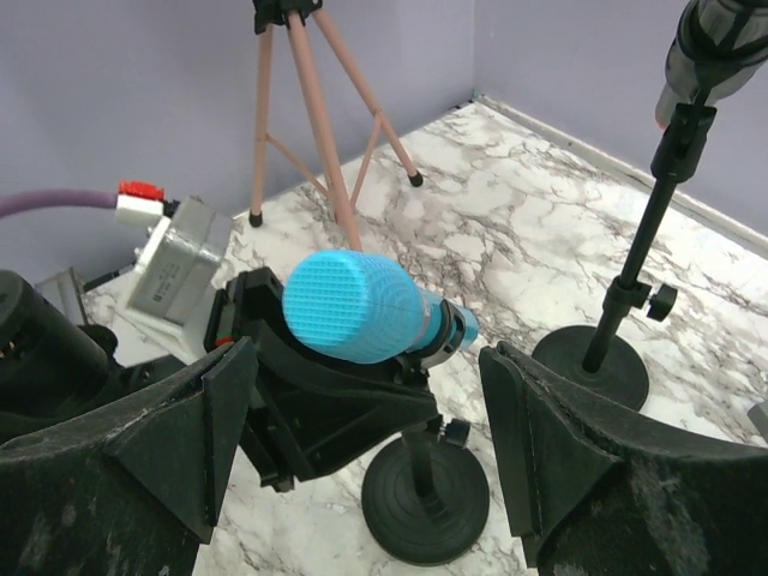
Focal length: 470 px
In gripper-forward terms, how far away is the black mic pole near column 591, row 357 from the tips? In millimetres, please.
155 millimetres ahead.
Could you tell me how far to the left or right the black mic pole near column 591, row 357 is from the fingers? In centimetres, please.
Close to 19.8 centimetres to the right.
